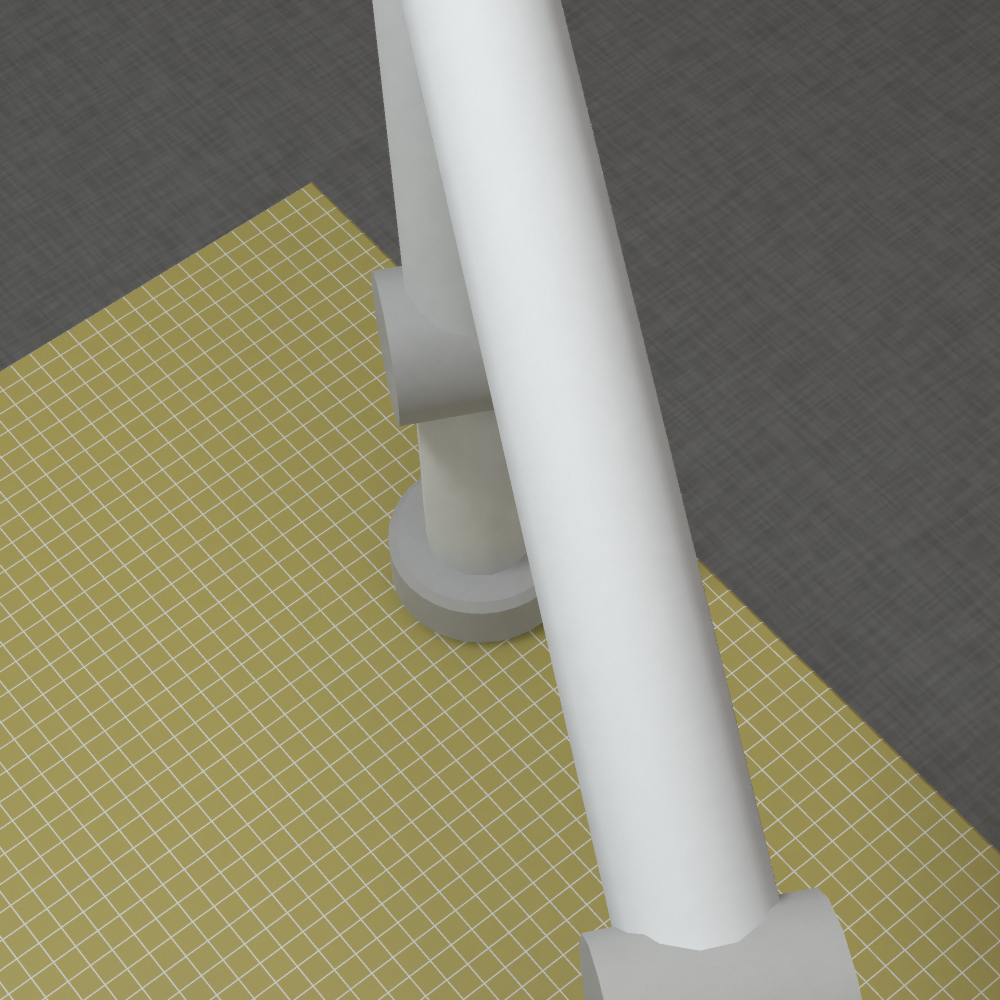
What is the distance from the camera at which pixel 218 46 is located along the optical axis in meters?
2.483

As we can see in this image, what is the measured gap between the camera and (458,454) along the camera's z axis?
1.074m

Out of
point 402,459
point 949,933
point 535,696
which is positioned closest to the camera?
point 949,933

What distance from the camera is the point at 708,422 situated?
86.84 inches

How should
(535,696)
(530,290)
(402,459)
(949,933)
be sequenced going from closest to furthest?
(530,290), (949,933), (535,696), (402,459)

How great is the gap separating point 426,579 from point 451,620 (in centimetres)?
2.3

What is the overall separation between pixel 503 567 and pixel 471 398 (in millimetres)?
154

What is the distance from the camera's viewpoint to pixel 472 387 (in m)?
1.019

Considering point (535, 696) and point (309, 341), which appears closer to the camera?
point (535, 696)

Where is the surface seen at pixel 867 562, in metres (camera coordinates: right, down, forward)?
(0.322, 0.055, 2.118)

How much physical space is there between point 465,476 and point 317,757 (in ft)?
0.526

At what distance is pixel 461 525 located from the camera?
112.3 cm

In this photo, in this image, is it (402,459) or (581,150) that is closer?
(581,150)

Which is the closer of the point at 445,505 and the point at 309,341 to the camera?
the point at 445,505

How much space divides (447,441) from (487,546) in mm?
84

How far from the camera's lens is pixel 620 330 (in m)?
0.767

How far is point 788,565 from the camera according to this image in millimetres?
2118

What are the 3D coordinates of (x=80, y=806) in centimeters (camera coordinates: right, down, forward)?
(-19.7, 14.4, 113.2)

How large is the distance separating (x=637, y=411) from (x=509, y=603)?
0.400 metres

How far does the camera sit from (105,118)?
2431mm

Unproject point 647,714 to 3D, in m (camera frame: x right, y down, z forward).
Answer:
(0.045, 0.065, 0.733)

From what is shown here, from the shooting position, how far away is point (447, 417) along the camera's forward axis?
1.036 meters
